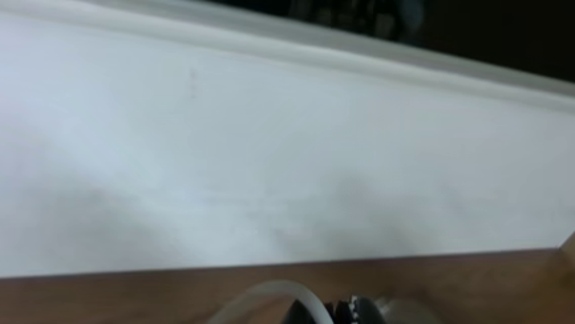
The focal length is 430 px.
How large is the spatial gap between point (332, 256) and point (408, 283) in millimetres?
149

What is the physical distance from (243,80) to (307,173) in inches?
6.73

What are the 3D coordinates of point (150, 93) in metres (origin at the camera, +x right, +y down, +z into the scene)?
(-0.135, -0.068, 0.448)

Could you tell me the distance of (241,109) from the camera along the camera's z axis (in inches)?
19.18

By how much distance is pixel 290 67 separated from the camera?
46.6 cm

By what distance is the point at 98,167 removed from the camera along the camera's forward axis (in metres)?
0.49

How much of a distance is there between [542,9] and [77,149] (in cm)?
63.2

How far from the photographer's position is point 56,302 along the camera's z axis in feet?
1.85

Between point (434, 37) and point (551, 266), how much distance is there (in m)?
0.65

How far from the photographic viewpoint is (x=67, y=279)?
23.21 inches

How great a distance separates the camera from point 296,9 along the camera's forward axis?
20.34 inches

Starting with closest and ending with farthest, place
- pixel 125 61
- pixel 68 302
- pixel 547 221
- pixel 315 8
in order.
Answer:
pixel 125 61, pixel 315 8, pixel 68 302, pixel 547 221

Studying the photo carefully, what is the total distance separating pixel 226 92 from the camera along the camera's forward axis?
46.8 centimetres

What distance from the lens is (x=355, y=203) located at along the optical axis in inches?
25.65

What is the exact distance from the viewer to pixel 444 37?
0.58 metres

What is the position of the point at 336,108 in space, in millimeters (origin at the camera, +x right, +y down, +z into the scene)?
(60, -65, 518)

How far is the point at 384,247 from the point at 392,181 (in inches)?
6.75

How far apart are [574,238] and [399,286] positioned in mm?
506

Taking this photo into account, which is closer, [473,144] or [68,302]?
[68,302]

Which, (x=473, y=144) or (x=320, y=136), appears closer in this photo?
(x=320, y=136)

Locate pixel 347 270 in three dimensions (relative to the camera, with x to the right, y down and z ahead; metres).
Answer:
(0.104, 0.186, 0.735)

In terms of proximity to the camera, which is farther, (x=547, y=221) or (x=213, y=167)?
(x=547, y=221)

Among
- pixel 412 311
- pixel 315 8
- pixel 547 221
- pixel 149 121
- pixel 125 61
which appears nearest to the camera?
pixel 125 61
